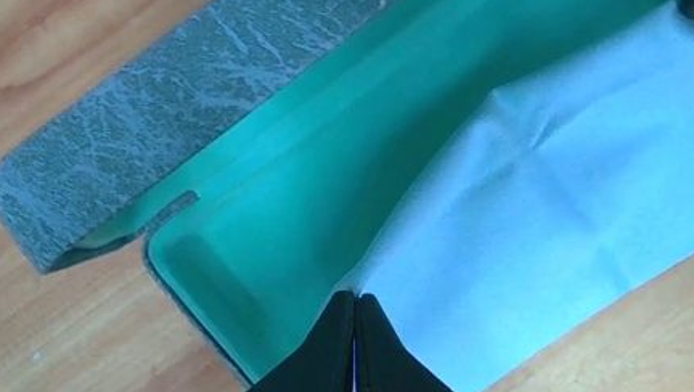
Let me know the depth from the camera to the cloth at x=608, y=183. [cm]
17.5 cm
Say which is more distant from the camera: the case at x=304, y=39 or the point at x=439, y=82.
the point at x=439, y=82
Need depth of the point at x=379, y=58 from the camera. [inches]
7.2 in
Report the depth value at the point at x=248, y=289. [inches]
7.1 in
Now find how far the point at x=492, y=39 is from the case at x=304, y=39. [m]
0.097 m
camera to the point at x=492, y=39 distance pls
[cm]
18.6 cm
